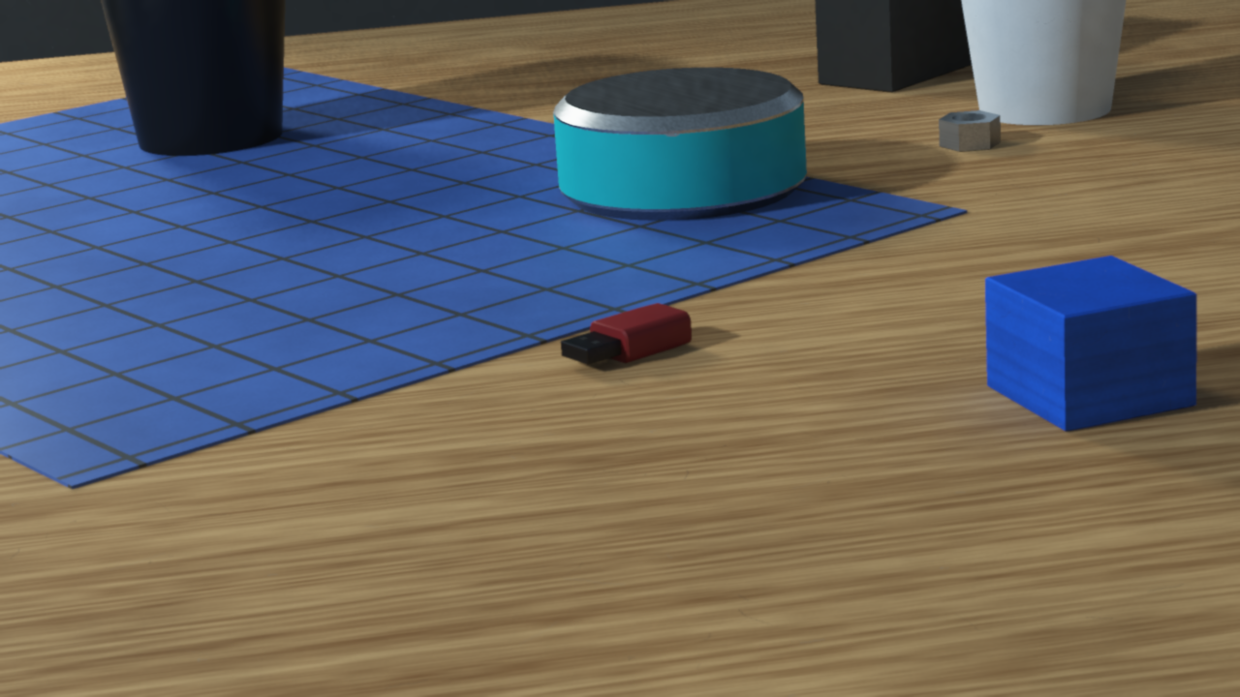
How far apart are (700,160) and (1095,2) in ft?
0.60

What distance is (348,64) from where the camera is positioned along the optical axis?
3.697ft

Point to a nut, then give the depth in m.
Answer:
(970, 131), 0.897 m

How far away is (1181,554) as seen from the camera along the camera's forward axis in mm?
544

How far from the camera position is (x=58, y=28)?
1.30 m

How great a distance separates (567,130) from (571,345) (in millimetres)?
167

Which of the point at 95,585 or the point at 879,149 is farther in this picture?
the point at 879,149

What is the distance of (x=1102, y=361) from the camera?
24.32 inches

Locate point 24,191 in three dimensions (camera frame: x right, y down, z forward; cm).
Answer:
(-21.9, -5.8, 93.0)

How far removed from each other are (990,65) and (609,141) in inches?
7.06

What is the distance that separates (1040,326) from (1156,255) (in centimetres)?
15.2

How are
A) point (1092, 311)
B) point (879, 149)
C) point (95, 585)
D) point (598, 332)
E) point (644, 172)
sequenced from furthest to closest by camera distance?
point (879, 149)
point (644, 172)
point (598, 332)
point (1092, 311)
point (95, 585)

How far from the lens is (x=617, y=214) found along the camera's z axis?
2.741ft

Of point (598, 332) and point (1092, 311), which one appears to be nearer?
point (1092, 311)

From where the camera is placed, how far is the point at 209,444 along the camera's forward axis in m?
0.65

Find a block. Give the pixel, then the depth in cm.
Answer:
[1091,342], 61.5 cm

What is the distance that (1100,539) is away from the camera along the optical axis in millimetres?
554

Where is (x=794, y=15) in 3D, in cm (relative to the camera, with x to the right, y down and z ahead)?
(8.1, -15.5, 117.1)

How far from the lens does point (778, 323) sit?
0.72 m
